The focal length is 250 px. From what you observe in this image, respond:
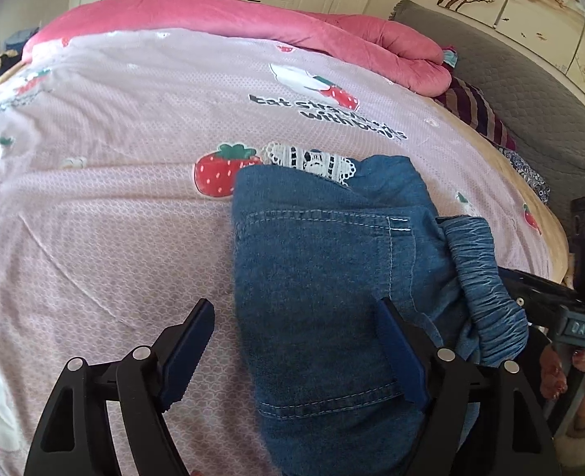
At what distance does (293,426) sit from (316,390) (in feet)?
0.060

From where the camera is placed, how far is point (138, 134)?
0.194 meters

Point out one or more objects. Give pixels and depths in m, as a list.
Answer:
- bed [120, 232]: 0.133 m
- pants [326, 289]: 0.113 m

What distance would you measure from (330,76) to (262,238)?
429mm

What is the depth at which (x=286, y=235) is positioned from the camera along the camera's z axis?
0.407ft

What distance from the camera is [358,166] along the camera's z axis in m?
0.186

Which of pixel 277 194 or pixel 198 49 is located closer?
pixel 277 194

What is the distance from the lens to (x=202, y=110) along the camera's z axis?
0.773ft

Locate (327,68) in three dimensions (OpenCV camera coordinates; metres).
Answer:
(0.073, -0.359, 0.445)

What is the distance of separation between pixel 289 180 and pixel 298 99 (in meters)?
0.225

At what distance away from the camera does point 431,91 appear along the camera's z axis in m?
0.800

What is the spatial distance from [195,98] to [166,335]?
26.6 cm

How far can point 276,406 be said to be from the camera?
8.5 centimetres

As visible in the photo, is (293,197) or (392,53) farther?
(392,53)

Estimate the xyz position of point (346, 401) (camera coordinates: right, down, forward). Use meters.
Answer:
(0.022, 0.067, 0.086)

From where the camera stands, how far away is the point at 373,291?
11.4 centimetres

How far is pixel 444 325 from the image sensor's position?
0.111 metres
